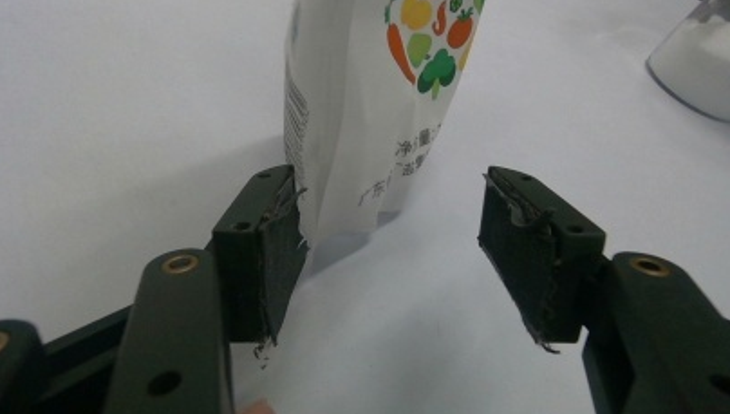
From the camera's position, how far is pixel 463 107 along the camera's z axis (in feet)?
0.639

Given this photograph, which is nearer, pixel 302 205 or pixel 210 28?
pixel 302 205

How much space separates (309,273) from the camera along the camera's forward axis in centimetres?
11.9

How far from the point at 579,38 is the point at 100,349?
34.3cm

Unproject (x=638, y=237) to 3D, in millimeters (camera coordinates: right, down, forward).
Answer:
(123, 14, 174)

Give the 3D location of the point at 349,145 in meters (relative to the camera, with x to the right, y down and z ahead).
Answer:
(-0.004, -0.015, 0.097)

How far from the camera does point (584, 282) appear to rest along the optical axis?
7.6cm

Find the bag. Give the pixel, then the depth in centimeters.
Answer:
(380, 98), 9.8 centimeters

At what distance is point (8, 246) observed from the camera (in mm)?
99

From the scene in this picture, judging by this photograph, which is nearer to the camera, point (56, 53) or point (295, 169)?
point (295, 169)

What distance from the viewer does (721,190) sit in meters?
0.220

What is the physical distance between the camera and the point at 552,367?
0.404 ft

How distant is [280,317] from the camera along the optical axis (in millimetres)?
85

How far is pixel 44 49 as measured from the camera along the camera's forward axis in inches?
5.61

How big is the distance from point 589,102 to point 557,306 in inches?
8.12

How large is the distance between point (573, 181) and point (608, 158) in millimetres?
39

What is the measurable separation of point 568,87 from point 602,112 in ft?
0.083

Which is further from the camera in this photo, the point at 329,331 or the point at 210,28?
the point at 210,28
